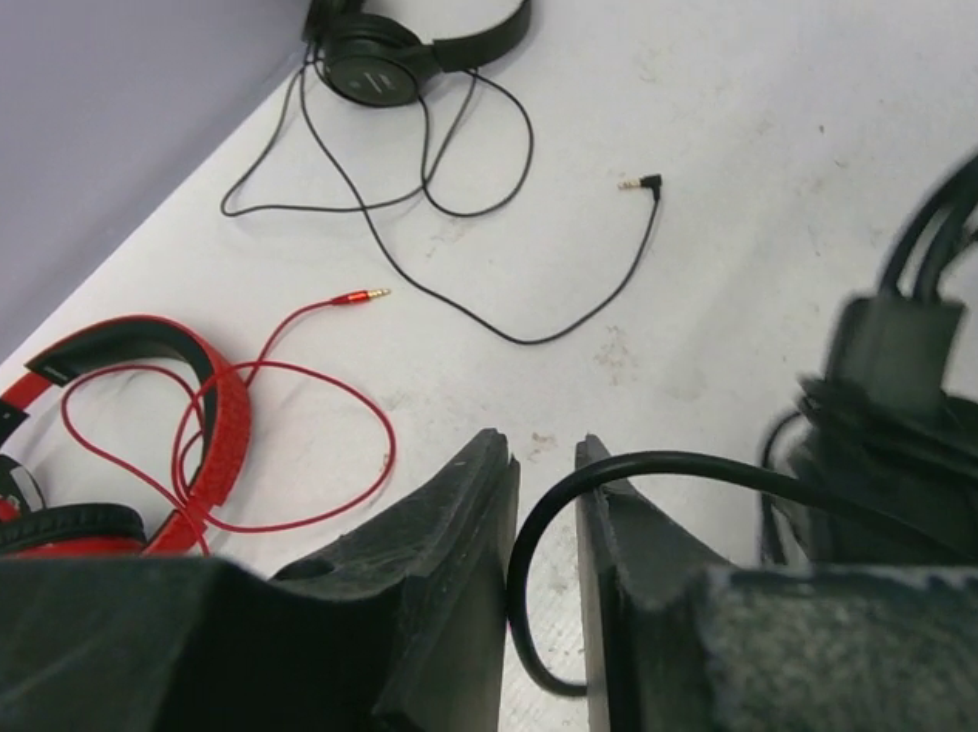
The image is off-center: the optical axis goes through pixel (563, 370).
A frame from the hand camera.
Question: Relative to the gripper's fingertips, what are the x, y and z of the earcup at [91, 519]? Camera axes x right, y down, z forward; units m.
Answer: (-0.249, 0.064, 0.206)

